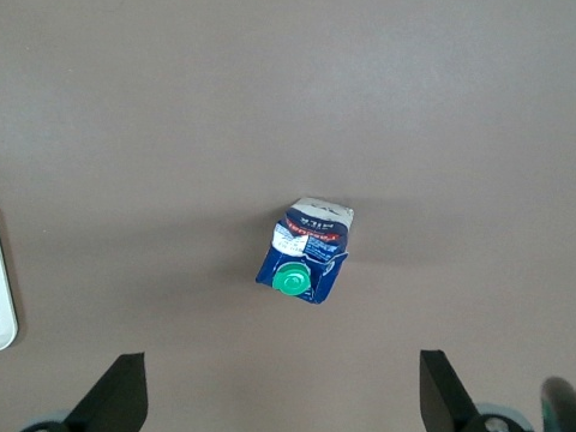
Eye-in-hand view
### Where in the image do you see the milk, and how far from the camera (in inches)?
(307, 251), 17.1 inches

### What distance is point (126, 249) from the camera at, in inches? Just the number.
26.1

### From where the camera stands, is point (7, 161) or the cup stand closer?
Can't see any cup stand

